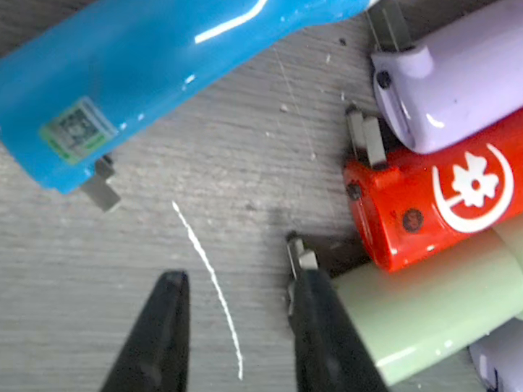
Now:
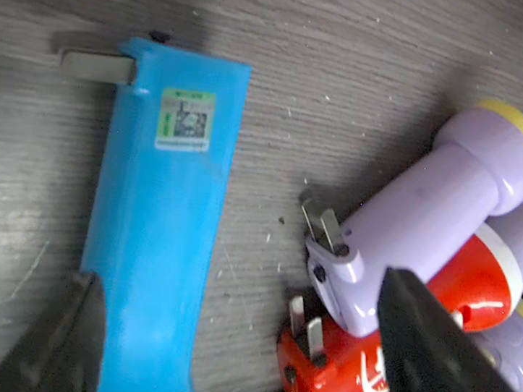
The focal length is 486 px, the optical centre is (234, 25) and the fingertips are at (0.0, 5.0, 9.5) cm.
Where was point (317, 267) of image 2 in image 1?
[380, 75]
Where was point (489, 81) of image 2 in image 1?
out of view
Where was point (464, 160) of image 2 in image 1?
out of view
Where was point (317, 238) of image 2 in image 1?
[381, 45]
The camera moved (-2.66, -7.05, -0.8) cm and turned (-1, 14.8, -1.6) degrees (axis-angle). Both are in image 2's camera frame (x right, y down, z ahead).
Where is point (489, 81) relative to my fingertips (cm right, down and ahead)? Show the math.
Match in image 1: out of view, so can't triangulate
Estimated depth ≈ 26.9 cm
Right of the camera ≈ 14.1 cm
Down from the camera ≈ 2.9 cm
From the fingertips = (right, down, depth) − fingertips = (14.1, 2.9, 26.9) − (0.0, 5.0, 9.5) = (14.1, -2.1, 17.4) cm
Between the fingers? no
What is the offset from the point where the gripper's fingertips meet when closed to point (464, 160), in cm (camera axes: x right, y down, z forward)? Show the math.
Match in image 1: out of view, so can't triangulate
Estimated depth ≈ 21.4 cm
Right of the camera ≈ 10.1 cm
Down from the camera ≈ 5.6 cm
From the fingertips = (right, down, depth) − fingertips = (10.1, 5.6, 21.4) − (0.0, 5.0, 9.5) = (10.1, 0.6, 11.9) cm
Between the fingers? no
